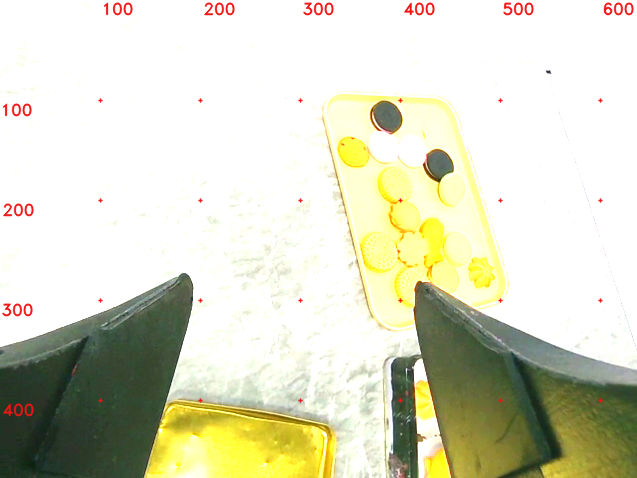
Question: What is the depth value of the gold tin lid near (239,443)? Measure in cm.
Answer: That's 36.3 centimeters.

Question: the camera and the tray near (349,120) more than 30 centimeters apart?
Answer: Yes

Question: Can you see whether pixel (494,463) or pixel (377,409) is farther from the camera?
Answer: That's pixel (377,409).

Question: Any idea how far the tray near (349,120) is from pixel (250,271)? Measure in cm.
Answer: It's about 24.2 centimeters.

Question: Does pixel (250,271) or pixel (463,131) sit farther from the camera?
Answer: It's pixel (463,131).

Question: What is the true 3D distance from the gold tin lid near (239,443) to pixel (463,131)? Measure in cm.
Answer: It comes to 52.2 centimeters.

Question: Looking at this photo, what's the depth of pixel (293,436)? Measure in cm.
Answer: I'd estimate 38.4 centimeters.

